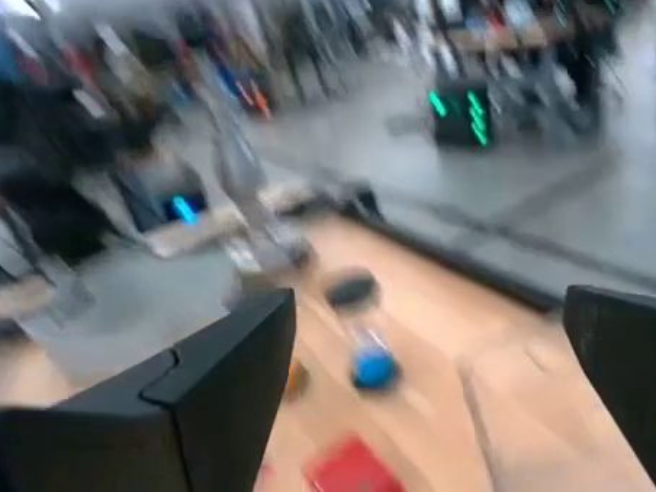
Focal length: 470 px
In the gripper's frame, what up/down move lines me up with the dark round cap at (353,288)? down by 125 millimeters
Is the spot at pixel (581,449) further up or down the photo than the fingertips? down
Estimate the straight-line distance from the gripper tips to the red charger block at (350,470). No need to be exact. ~254 millimeters
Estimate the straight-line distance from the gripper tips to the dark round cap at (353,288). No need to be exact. ~283 millimeters
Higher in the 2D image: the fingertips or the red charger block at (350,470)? the fingertips
